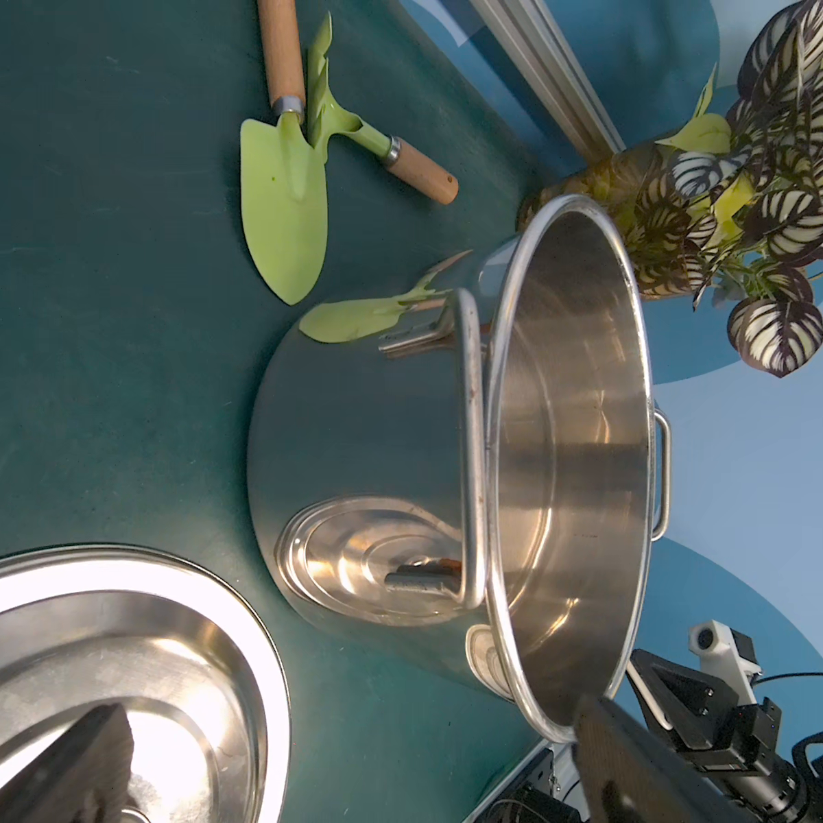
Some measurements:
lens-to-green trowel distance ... 29.7 cm
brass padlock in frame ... No
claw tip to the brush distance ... Brush not found
